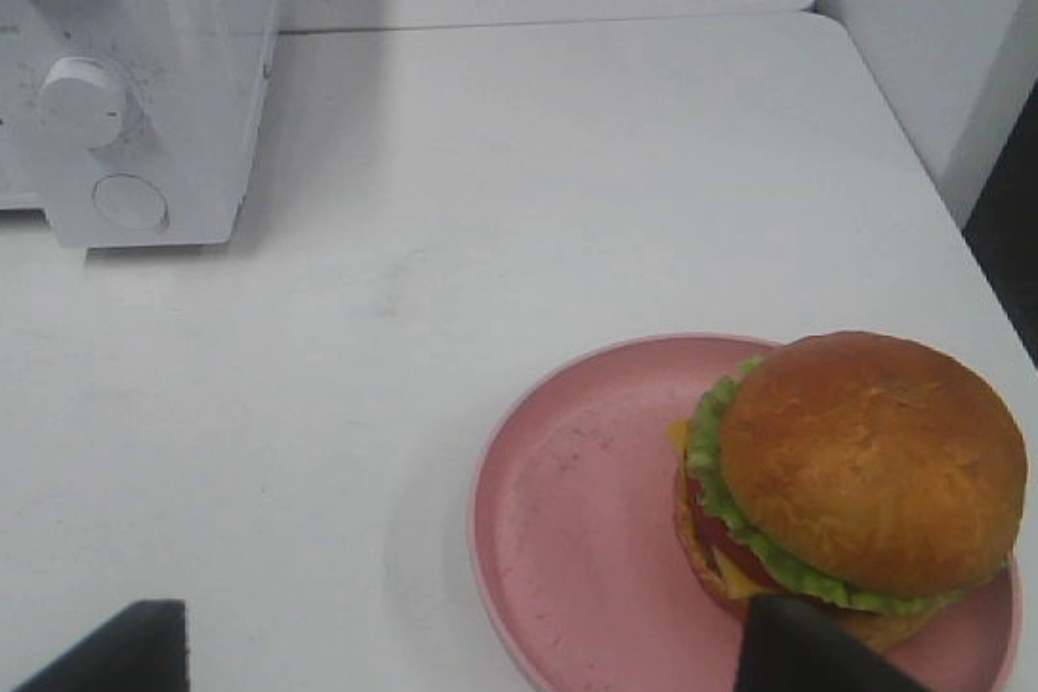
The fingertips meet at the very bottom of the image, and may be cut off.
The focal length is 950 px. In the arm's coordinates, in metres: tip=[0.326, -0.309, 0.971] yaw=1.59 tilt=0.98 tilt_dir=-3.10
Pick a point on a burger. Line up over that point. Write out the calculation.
Burger: pixel (859, 468)
Going straight down, the gripper lands: below the picture
Gap right in the picture ≈ 0.118 m
Gap up in the picture ≈ 0.109 m
Picture right, in the arm's axes = (cos(yaw), sin(yaw)) = (cos(1.59), sin(1.59)) = (-0.019, 1.000)
Picture up, in the arm's axes = (-sin(yaw), cos(yaw)) = (-1.000, -0.019)
Move = gap right * picture right + gap up * picture up = 0.118 * (-0.019, 1.000) + 0.109 * (-1.000, -0.019) = (-0.111, 0.116) m
Target = tip + move = (0.326, -0.309) + (-0.111, 0.116) = (0.215, -0.193) m
Length of the move = sqrt((-0.111)^2 + 0.116^2) = 0.161 m
Lined up to begin with (within 0.02 m)? 0.161 >= 0.02, so no
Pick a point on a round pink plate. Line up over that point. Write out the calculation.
Round pink plate: pixel (586, 536)
Going straight down, the gripper lands: below the picture
Gap right in the picture ≈ 0.051 m
Gap up in the picture ≈ 0.145 m
Picture right, in the arm's axes = (cos(yaw), sin(yaw)) = (cos(1.59), sin(1.59)) = (-0.019, 1.000)
Picture up, in the arm's axes = (-sin(yaw), cos(yaw)) = (-1.000, -0.019)
Move = gap right * picture right + gap up * picture up = 0.051 * (-0.019, 1.000) + 0.145 * (-1.000, -0.019) = (-0.146, 0.048) m
Target = tip + move = (0.326, -0.309) + (-0.146, 0.048) = (0.180, -0.261) m
Length of the move = sqrt((-0.146)^2 + 0.048^2) = 0.154 m
Lined up to begin with (within 0.02 m)? 0.154 >= 0.02, so no
